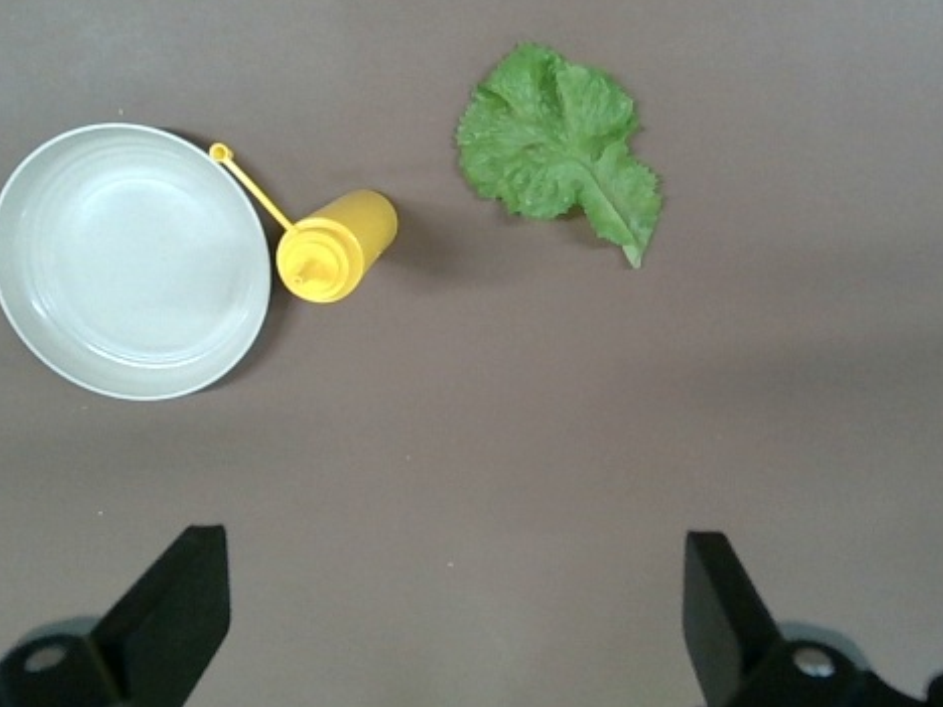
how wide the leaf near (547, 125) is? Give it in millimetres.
142 mm

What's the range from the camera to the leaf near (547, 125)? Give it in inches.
21.0 in

